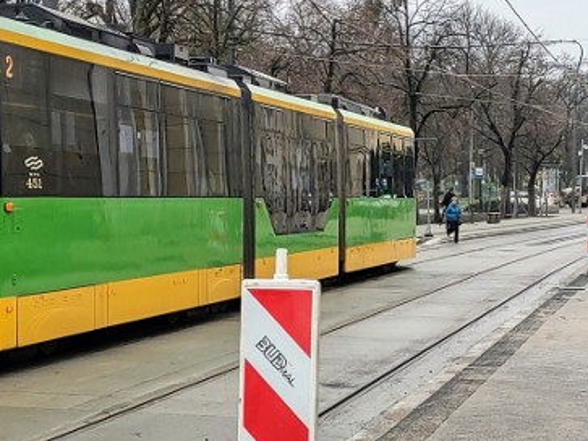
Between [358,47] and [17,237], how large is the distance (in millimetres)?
37125

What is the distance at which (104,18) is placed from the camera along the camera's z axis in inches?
1486

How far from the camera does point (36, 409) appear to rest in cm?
1098

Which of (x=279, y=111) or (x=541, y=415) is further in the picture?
(x=279, y=111)

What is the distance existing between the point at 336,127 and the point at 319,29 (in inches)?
1028

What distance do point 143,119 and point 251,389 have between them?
11.1 meters

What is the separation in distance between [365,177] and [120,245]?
1367 cm

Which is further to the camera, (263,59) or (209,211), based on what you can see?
(263,59)

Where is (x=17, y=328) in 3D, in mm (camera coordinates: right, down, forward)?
(-2641, 1026, 12872)

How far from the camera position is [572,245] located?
46.5 metres

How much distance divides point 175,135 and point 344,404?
6.68m

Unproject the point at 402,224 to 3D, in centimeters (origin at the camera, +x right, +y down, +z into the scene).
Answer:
(254, 10, 3248)

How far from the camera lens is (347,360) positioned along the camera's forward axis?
571 inches

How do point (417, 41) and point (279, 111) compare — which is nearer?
point (279, 111)

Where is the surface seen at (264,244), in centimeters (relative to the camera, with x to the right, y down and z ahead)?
(-45, 36, 2113)

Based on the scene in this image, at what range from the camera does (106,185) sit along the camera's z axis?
14984 millimetres

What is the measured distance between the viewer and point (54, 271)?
13.6 m

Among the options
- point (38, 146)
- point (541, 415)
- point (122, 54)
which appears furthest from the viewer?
point (122, 54)

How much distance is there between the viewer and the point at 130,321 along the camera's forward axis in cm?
1619

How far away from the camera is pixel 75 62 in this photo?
14.2m

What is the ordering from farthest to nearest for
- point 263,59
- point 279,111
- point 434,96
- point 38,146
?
point 434,96 → point 263,59 → point 279,111 → point 38,146

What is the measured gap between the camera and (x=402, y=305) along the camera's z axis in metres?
21.8

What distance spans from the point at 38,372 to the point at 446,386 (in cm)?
409
